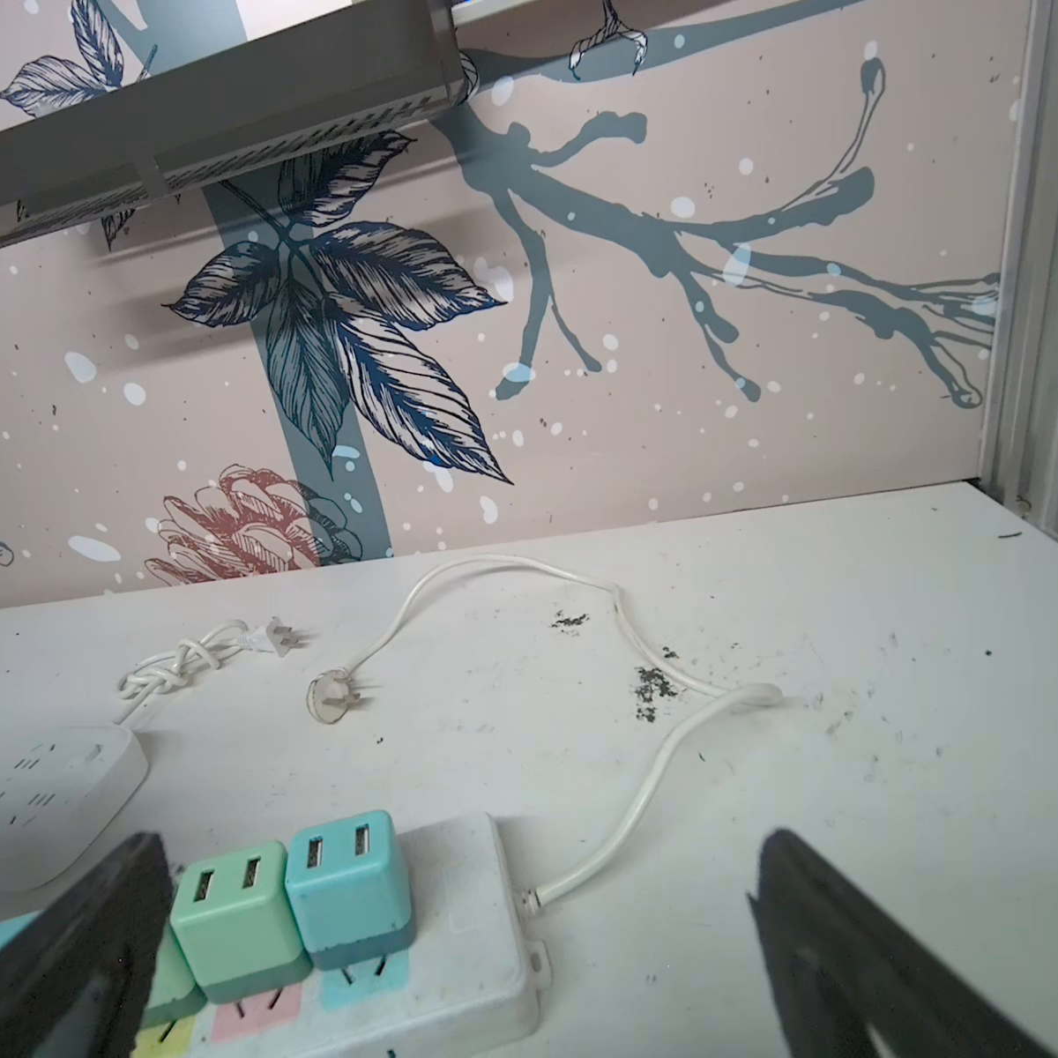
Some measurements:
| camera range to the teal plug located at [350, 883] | 8.5 inches. |
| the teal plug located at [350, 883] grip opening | 1.7 inches. |
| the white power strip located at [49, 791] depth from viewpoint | 14.3 inches. |
